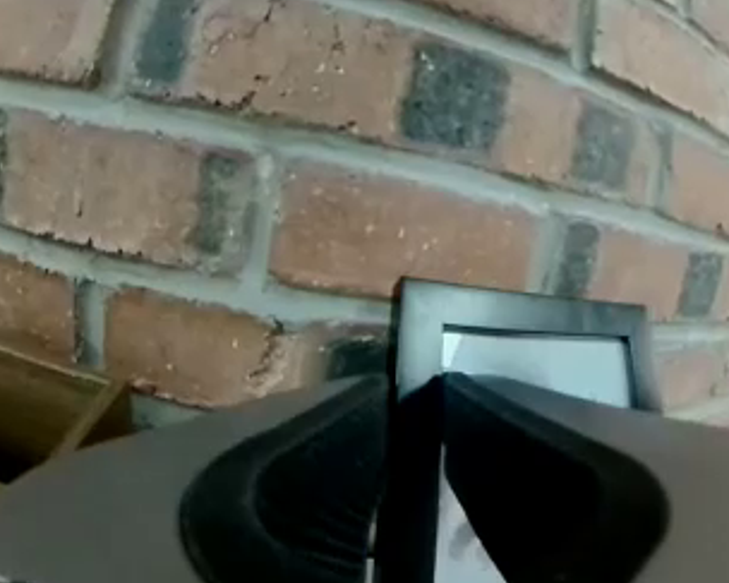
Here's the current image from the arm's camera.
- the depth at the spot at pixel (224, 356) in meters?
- 0.139 metres.
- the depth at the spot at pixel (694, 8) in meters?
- 0.110 metres.
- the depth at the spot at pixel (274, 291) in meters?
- 0.134 metres.
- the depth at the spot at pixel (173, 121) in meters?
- 0.112 metres.
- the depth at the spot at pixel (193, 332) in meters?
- 0.135 metres.
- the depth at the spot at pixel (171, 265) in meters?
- 0.127 metres.
